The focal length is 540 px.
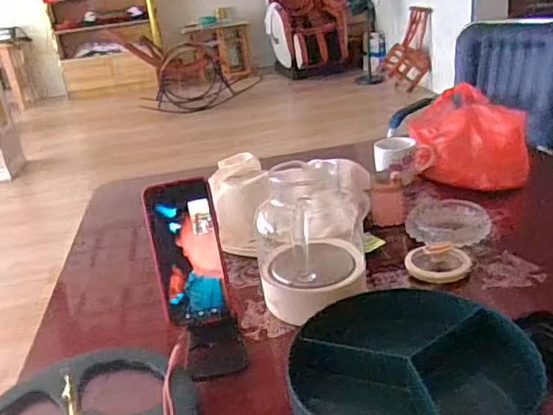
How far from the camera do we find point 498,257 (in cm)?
78.3

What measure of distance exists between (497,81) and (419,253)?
139.6cm

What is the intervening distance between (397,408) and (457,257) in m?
0.29

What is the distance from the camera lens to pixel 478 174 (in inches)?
38.35

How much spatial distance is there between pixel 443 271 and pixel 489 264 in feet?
0.24

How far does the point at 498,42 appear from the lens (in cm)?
189.3

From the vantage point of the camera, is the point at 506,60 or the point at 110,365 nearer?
the point at 110,365

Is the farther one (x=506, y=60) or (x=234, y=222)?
(x=506, y=60)

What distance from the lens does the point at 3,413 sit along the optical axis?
580mm

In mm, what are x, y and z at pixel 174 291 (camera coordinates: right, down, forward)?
(-115, 95, 603)

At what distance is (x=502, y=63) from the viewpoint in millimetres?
1898

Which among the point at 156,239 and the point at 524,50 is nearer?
the point at 156,239

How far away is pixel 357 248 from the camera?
710 mm

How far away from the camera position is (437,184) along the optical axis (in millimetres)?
1048

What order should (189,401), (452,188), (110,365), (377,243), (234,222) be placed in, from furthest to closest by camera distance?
1. (452,188)
2. (234,222)
3. (377,243)
4. (110,365)
5. (189,401)

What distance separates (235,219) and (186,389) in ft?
1.27

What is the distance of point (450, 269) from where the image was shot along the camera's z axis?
0.75m

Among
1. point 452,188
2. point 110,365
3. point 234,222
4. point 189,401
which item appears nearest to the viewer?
point 189,401

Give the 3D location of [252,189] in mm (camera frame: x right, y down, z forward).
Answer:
(-41, -30, 925)

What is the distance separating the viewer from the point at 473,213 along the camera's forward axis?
2.828ft

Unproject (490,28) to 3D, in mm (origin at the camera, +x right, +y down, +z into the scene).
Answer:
(758, -636, 1906)

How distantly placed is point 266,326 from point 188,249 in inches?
6.31

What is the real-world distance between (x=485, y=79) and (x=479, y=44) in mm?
126
